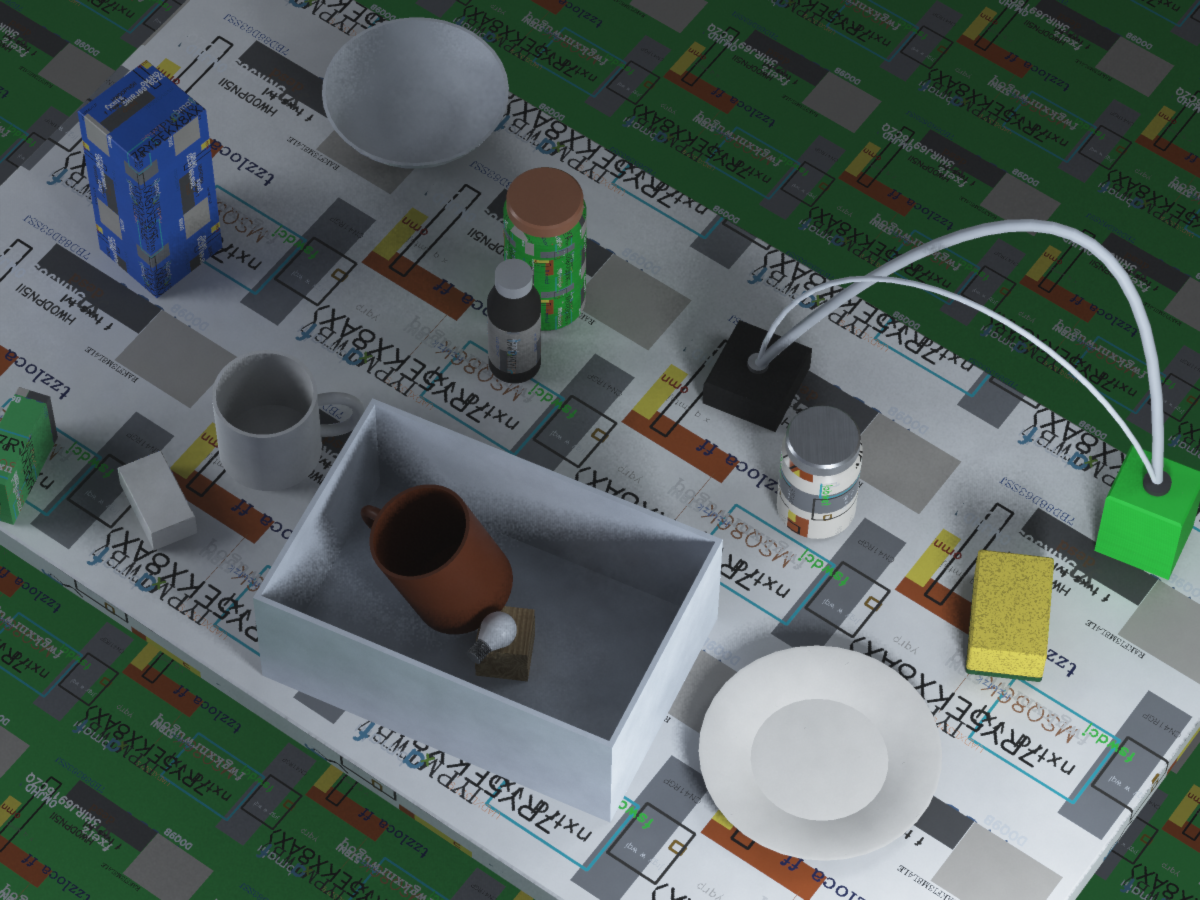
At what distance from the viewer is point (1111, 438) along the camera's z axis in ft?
14.27

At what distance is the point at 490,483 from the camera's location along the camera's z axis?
3.18 meters

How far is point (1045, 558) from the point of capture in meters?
3.19

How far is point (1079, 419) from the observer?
171.72 inches

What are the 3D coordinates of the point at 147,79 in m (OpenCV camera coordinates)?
(-0.362, -0.296, 3.244)

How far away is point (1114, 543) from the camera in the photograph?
10.550 feet

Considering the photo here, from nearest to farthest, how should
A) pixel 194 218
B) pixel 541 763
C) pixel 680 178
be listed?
pixel 541 763 < pixel 194 218 < pixel 680 178

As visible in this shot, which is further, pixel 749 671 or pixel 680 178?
pixel 680 178

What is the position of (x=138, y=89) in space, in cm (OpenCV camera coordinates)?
(-36.8, -28.8, 323.9)

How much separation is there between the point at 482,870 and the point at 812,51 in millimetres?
1102

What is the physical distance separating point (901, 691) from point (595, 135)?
1.53 metres

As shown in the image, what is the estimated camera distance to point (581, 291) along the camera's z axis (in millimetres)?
3324

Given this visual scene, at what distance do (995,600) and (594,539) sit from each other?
0.32 metres

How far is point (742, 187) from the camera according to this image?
4.52 metres

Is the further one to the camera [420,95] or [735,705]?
[420,95]

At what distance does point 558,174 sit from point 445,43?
0.902ft

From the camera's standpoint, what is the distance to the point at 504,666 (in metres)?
3.15
